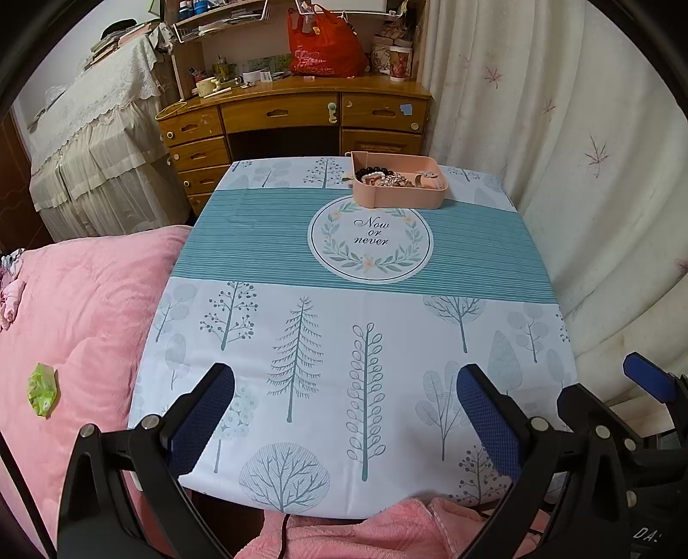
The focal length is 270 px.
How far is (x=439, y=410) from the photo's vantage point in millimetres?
271

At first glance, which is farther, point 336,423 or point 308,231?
point 308,231

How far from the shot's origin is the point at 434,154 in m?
0.841

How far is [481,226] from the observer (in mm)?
435

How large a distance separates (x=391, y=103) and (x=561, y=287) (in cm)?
85.4

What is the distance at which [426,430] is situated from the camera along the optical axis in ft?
0.848

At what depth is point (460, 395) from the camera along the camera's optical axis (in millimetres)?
105

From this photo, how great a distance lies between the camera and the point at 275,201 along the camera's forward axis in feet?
1.526

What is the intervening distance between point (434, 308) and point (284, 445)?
25.6cm

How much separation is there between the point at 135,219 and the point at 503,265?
1690mm

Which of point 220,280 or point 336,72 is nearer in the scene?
point 220,280

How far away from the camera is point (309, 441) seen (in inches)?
10.02

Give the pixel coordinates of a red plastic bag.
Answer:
[323, 47]

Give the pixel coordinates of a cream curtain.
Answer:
(594, 142)

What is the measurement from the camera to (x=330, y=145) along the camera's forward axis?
40.81 inches

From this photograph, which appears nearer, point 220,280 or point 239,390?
point 239,390

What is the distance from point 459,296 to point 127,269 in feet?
2.542

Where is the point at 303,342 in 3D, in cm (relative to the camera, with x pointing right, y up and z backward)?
(-4.8, -6.2, -31.9)

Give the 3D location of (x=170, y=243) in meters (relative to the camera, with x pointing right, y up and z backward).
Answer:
(-0.456, 0.129, -0.589)

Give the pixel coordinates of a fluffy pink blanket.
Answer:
(78, 310)
